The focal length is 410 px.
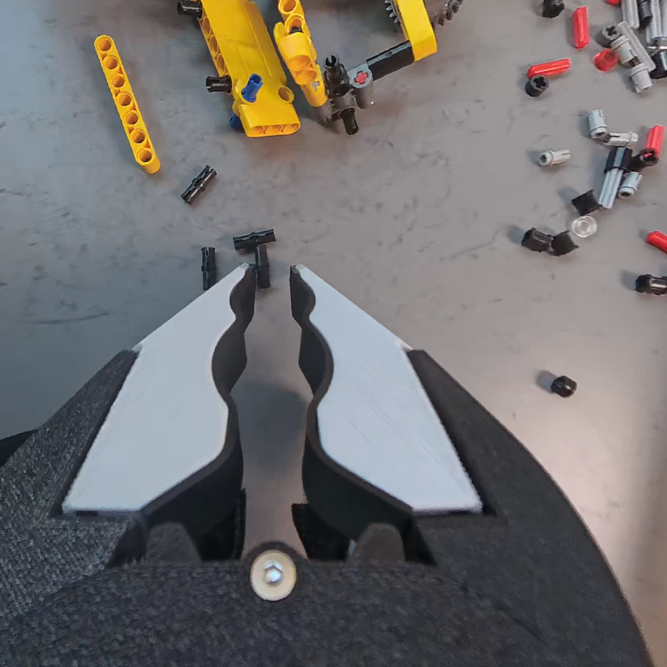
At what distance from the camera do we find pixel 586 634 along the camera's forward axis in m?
0.06

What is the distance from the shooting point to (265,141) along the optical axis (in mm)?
158

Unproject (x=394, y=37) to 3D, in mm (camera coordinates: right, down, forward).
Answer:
(24, -124, 168)

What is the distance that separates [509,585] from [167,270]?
13.7 centimetres

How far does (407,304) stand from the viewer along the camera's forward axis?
0.536ft

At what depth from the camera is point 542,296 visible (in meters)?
0.17

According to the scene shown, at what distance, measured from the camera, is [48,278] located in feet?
0.47

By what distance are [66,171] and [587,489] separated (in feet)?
0.76

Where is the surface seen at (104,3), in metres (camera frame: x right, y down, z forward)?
(-0.094, -0.137, 0.150)

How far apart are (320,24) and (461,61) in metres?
0.06

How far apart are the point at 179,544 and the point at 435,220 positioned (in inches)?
5.75

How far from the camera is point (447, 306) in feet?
0.54

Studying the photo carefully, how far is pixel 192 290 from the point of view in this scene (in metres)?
0.15

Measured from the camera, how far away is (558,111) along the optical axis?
0.581 feet

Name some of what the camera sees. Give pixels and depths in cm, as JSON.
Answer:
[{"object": "short black pin", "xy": [208, 267], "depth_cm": 14.8}]
